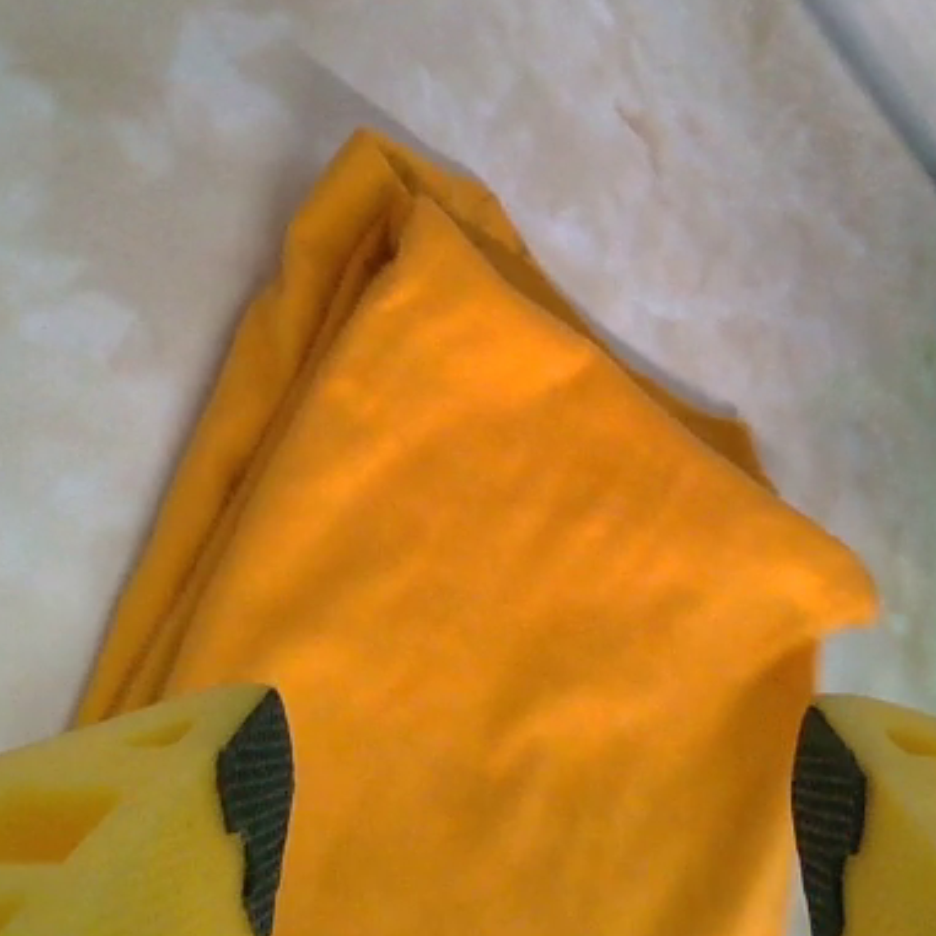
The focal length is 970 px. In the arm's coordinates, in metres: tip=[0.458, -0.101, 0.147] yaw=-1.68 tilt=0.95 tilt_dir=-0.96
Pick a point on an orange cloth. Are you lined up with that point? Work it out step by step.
Orange cloth: at (526, 588)
Where the gripper would land, going straight down: (40, 614)
Gap right in the picture ≈ 0.104 m
Gap up in the picture ≈ 0.001 m
Picture right, in the arm's axes = (cos(yaw), sin(yaw)) = (cos(-1.68), sin(-1.68)) = (-0.109, -0.994)
Picture up, in the arm's axes = (-sin(yaw), cos(yaw)) = (0.994, -0.109)
Move = gap right × picture right + gap up × picture up = 0.104 × (-0.109, -0.994) + 0.001 × (0.994, -0.109) = (-0.010, -0.103) m
Target = tip + move = (0.458, -0.101) + (-0.010, -0.103) = (0.448, -0.204) m
Length of the move = √((-0.010)² + (-0.103)²) = 0.103 m
Lined up (within 0.02 m)? 0.103 ≥ 0.02, so no
